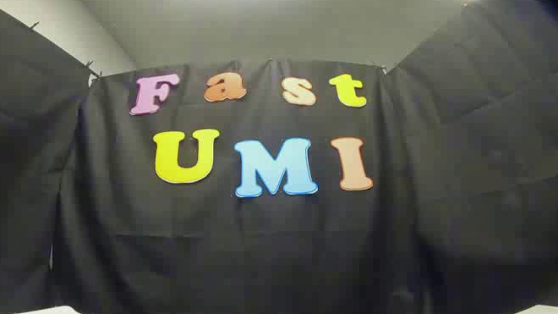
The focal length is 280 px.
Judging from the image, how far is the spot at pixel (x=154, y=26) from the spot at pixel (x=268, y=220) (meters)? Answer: approximately 2.218 meters
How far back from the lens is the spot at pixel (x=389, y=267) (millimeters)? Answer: approximately 1091 millimeters
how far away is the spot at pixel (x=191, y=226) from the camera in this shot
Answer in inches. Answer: approximately 42.7 inches
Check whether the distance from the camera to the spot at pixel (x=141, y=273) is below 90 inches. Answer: yes
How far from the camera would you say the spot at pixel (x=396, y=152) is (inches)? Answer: approximately 51.3 inches
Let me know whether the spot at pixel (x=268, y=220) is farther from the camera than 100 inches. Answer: no
